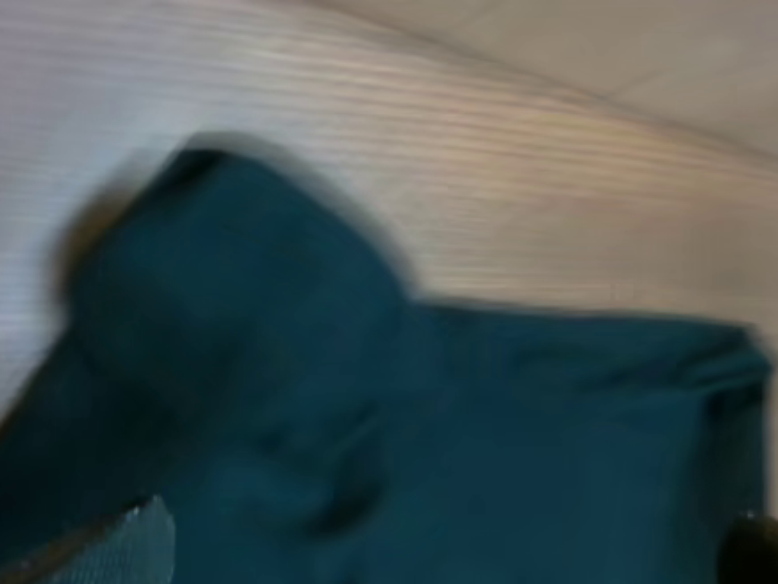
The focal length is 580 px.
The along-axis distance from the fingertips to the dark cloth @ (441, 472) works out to 0.194 metres.
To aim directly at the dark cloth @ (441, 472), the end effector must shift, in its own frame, down.
